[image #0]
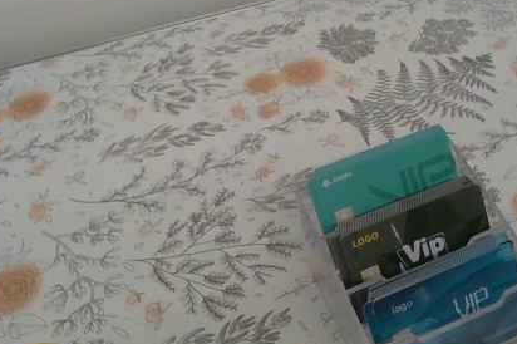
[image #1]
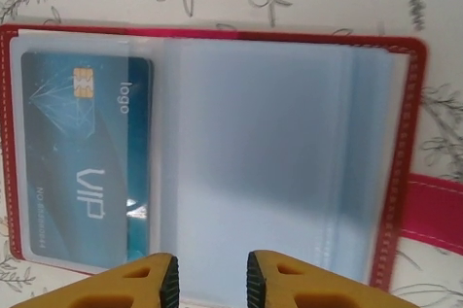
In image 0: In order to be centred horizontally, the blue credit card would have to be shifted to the left.
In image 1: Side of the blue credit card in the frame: left.
